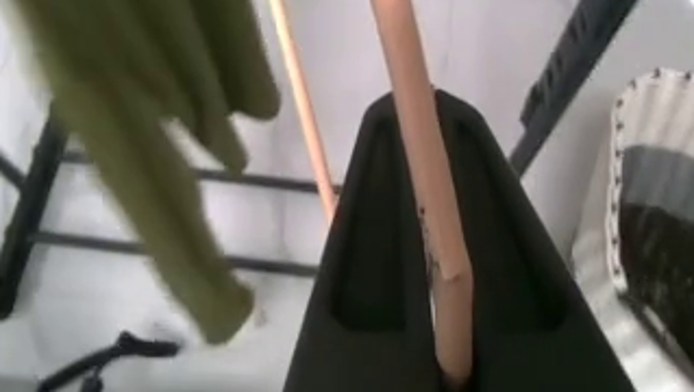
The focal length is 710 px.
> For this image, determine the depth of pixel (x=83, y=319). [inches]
About 44.1 inches
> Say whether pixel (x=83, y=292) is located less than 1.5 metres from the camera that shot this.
Yes
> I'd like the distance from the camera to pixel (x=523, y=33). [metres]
About 1.335 metres
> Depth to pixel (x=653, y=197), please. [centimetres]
About 101.1 centimetres
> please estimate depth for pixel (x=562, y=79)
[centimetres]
About 63.9 centimetres
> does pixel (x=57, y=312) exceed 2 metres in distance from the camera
No
